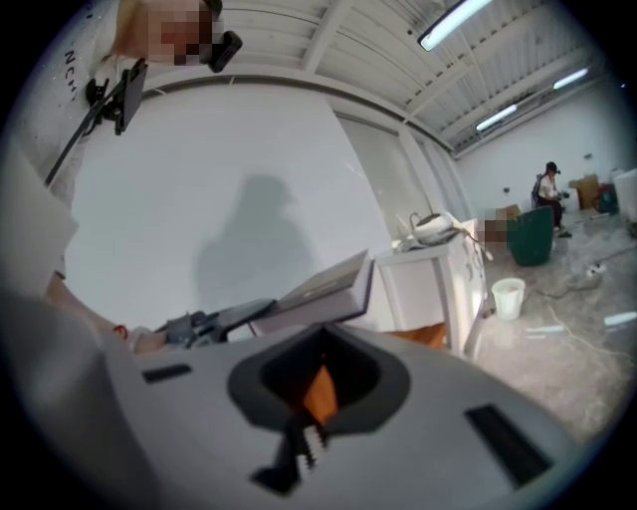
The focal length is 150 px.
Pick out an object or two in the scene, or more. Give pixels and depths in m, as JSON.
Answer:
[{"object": "book", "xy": [323, 294], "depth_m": 0.145}]

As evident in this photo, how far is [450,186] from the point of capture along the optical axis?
8.130ft

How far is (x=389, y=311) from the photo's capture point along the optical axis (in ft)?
3.295

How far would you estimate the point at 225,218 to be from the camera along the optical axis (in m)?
0.694

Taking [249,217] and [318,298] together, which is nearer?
[318,298]

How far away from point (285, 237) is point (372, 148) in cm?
176.9

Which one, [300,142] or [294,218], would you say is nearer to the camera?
[294,218]

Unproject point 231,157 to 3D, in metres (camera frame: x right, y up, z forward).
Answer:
(-0.545, 0.566, 0.756)

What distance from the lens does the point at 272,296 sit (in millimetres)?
718

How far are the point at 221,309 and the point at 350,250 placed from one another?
80.4 cm

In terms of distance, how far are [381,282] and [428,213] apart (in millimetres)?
1751

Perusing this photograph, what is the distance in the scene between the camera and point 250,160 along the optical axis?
0.801m

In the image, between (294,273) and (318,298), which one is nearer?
(318,298)

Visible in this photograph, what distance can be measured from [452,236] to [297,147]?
3.840 ft

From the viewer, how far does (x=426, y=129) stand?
7.653 ft

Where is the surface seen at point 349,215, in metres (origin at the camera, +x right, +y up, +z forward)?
(0.205, 0.241, 1.019)

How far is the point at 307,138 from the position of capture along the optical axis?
1.014 meters

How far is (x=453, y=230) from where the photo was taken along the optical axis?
2.406ft
